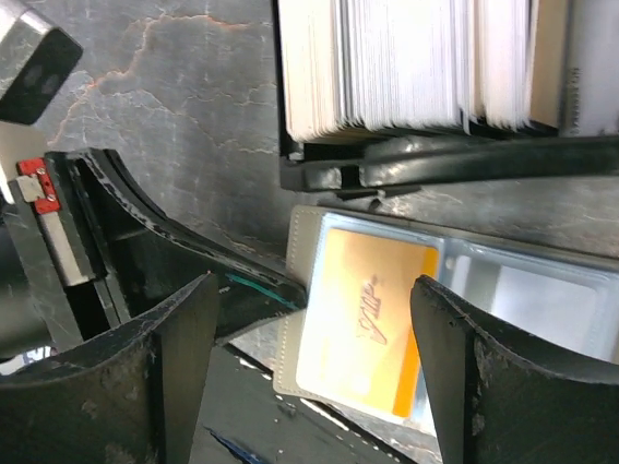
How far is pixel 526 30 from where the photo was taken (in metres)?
0.124

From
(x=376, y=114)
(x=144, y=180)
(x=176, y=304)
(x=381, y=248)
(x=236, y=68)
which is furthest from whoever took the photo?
(x=144, y=180)

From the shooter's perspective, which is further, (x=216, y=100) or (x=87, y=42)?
(x=87, y=42)

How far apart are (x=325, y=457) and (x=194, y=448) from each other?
101 mm

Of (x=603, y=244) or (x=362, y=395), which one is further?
(x=362, y=395)

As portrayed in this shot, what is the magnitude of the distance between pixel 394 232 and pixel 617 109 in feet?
0.330

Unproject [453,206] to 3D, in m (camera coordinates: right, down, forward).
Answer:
(0.066, -0.012, 0.195)

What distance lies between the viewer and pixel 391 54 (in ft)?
0.471

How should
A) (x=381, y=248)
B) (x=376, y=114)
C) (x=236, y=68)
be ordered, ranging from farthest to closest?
1. (x=236, y=68)
2. (x=381, y=248)
3. (x=376, y=114)

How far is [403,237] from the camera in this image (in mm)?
202

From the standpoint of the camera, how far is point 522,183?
18.0 cm

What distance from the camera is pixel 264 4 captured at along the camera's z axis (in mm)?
228

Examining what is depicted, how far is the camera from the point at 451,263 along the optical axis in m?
0.197

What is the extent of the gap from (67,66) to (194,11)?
9.8 centimetres

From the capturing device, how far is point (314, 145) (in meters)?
0.173

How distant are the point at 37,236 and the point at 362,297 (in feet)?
0.461

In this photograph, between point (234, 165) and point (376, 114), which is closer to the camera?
point (376, 114)

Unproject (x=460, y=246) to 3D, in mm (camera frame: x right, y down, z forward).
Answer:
(69, 7, 195)

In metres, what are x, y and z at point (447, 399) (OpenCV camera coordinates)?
(0.036, 0.044, 0.110)

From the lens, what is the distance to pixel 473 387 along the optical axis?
0.300ft

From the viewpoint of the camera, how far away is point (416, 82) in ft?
0.462

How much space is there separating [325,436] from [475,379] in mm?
179

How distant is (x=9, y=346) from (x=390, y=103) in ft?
0.587
